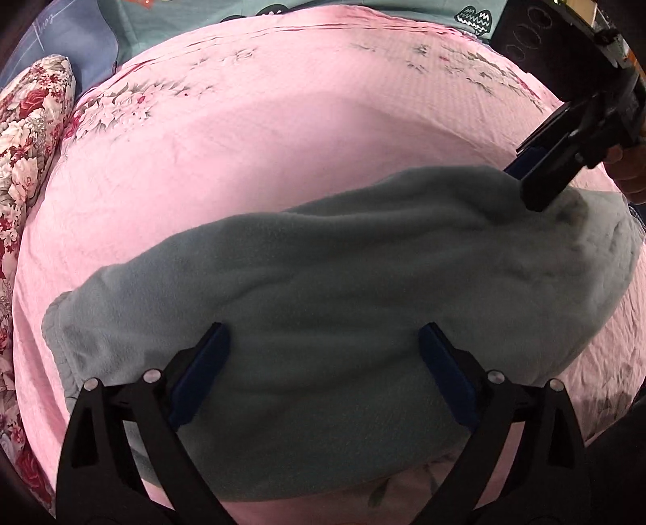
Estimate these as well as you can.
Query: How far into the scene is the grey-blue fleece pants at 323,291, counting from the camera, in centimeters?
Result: 12.0 centimeters
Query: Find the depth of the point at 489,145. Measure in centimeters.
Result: 20.0 centimeters
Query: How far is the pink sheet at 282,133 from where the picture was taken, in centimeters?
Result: 18.8 centimeters
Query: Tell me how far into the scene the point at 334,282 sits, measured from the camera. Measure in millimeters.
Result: 120 millimeters
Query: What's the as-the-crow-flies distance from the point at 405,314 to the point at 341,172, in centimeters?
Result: 10.9 centimeters
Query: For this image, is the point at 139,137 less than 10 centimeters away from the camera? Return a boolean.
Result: false
